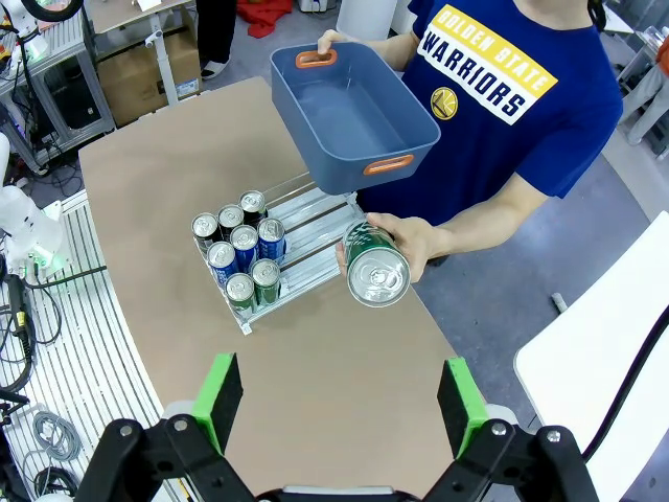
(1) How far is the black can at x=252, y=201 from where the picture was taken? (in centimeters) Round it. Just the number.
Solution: 73
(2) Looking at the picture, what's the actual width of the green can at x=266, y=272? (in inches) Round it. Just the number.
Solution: 2
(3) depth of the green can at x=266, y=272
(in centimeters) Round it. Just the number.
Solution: 66
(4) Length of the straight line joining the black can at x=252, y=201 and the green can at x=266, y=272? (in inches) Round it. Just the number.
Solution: 6
